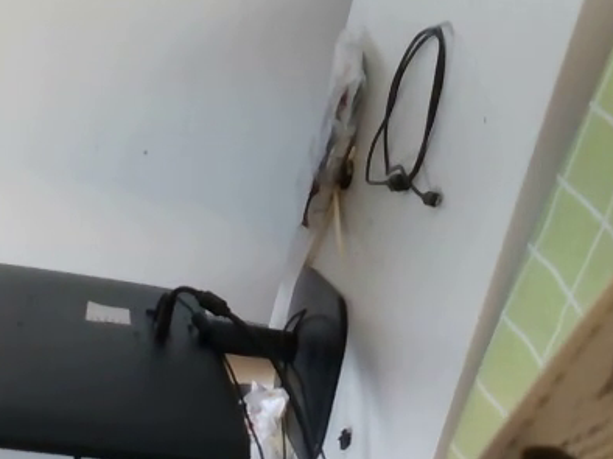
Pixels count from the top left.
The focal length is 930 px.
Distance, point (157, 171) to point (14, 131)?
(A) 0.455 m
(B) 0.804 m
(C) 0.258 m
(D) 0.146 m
(D)
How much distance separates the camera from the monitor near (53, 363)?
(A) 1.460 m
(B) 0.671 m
(B)
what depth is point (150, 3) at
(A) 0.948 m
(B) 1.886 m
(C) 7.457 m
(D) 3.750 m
(A)
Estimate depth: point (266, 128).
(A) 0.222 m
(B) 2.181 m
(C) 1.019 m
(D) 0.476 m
(C)
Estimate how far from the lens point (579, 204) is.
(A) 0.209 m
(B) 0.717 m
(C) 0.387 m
(C)
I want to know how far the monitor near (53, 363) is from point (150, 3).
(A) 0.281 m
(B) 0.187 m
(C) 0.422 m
(C)
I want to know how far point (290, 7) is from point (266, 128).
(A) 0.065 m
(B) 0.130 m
(B)
